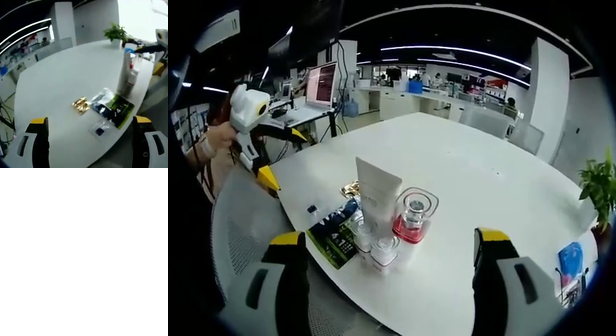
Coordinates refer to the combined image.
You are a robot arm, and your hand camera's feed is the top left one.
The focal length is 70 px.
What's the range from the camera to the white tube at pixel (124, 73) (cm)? 20.8 cm.
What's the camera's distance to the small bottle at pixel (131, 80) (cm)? 21.0 cm.
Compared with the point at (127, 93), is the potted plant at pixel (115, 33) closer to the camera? No.
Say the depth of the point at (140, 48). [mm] 223 mm.
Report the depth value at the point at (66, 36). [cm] 222.3 cm.
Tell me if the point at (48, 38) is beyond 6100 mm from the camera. No.
